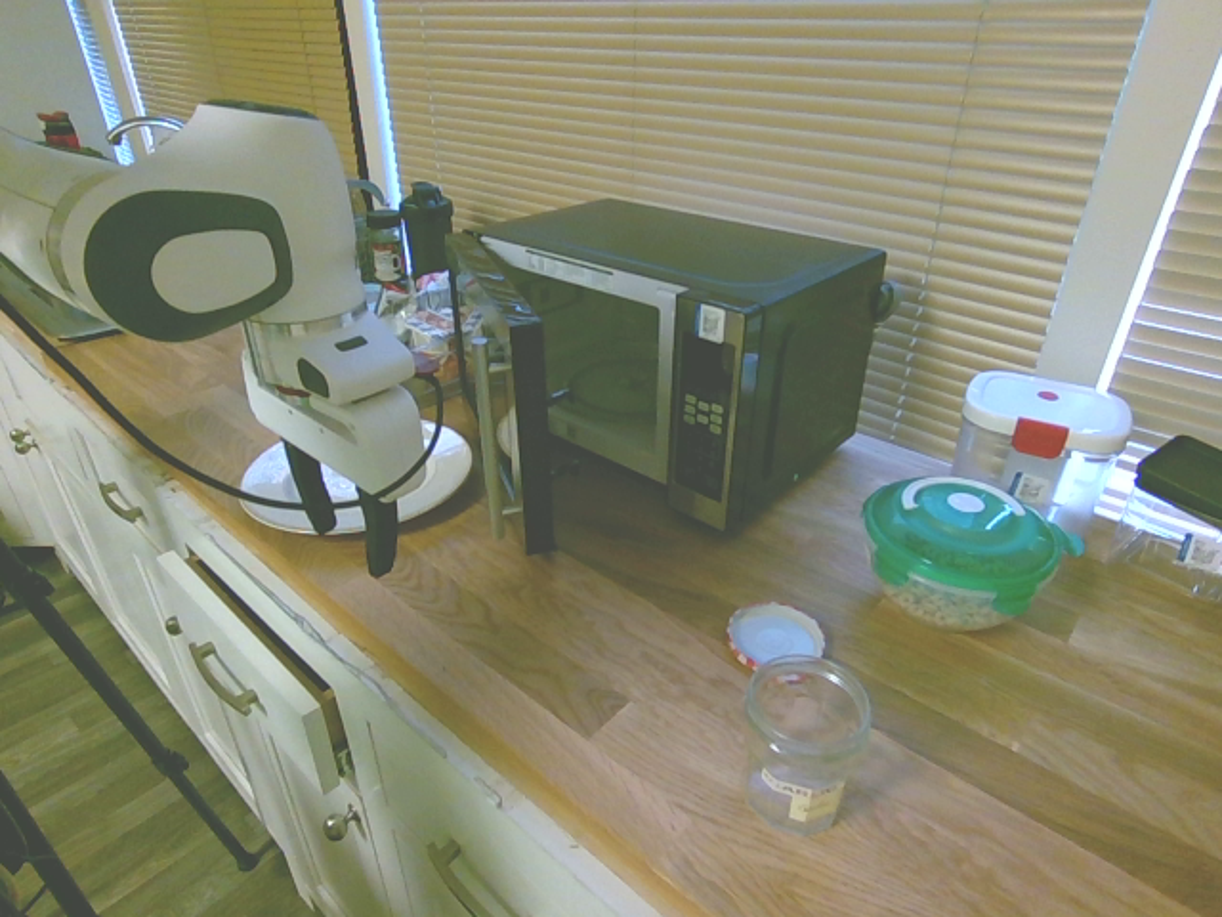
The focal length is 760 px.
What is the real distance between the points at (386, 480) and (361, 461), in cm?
2.6
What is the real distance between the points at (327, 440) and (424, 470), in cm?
7.8
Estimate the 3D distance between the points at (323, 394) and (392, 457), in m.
0.060
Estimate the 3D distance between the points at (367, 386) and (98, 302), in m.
0.151
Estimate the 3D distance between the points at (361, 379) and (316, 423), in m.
0.087
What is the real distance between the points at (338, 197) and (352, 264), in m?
0.046
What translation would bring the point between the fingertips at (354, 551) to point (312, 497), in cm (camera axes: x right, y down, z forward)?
-3.5, -4.5, -0.2
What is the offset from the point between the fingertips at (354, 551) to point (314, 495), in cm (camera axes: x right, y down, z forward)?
-3.3, -4.7, -0.2
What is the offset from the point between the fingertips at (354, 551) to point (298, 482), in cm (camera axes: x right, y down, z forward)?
-4.5, -5.8, -0.4
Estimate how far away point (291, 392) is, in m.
0.543
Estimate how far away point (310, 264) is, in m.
0.491
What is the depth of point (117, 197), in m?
0.402
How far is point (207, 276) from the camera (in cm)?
42.9
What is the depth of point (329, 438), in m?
0.554
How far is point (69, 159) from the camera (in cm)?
46.1
